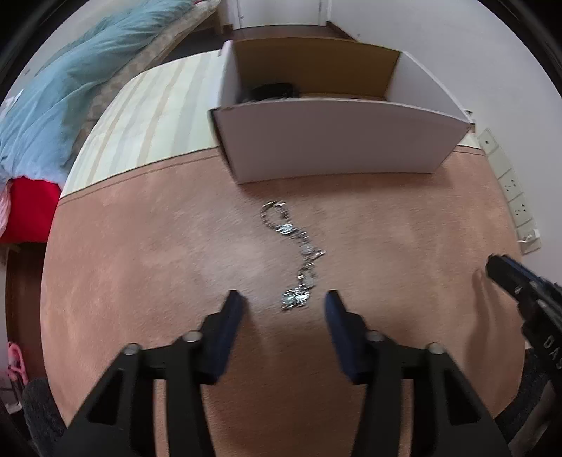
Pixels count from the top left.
[request] depth from camera for the surface at (426, 226)
I need it in centimeters.
[reply] 14.2 centimeters
[request] Tell me the distance between the camera and the surface at (322, 381). I need it in centimeters.
[reply] 10.9 centimeters
[request] Work out how far the surface at (153, 146) is from the camera's viewpoint. I need it in centimeters.
[reply] 17.2 centimeters
[request] What's the camera's distance to the surface at (304, 419)? I need it in centimeters.
[reply] 9.9 centimeters
[request] From the camera, how far is the surface at (335, 240)? I need it in centimeters.
[reply] 13.9 centimeters
[request] Give the 3D distance separating the surface at (335, 240) and the surface at (153, 146). I need it in centimeters.
[reply] 19.1 centimeters
